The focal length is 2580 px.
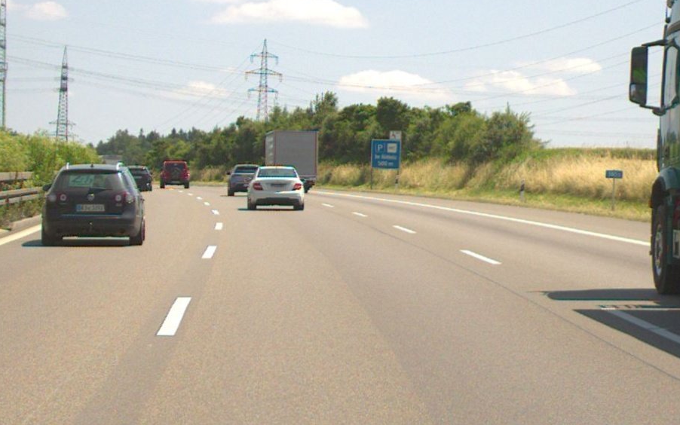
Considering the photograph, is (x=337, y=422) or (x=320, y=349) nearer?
(x=337, y=422)

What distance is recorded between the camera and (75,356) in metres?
19.4

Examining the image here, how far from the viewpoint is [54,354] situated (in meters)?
19.3

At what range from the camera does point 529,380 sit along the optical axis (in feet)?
58.1

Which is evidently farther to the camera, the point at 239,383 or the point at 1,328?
the point at 1,328

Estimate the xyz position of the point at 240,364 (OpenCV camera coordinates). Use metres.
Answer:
(-0.72, 1.10, 18.84)

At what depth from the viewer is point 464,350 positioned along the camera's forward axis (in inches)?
796

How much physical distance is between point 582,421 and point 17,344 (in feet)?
21.2

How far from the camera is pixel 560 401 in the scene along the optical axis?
16146mm

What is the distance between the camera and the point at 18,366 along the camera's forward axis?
1841 centimetres

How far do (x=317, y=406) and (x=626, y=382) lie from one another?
2.78m

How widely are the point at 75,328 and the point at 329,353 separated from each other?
3325 millimetres

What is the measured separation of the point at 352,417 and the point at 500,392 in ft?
6.43

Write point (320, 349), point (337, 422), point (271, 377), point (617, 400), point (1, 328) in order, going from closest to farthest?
point (337, 422) < point (617, 400) < point (271, 377) < point (320, 349) < point (1, 328)

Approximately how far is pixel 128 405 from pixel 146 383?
4.75ft

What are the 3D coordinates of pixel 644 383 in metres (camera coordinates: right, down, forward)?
(2.08, 1.15, 17.59)

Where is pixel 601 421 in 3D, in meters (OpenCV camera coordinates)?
(1.52, 1.21, 15.03)

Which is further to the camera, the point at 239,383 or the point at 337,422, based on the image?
the point at 239,383

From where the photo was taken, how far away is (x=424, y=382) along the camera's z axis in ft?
57.2

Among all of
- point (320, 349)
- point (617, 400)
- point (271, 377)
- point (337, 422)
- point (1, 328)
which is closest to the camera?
point (337, 422)

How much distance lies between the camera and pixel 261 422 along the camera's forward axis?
14769mm

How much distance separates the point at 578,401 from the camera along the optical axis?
16.2m

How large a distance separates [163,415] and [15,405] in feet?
3.44
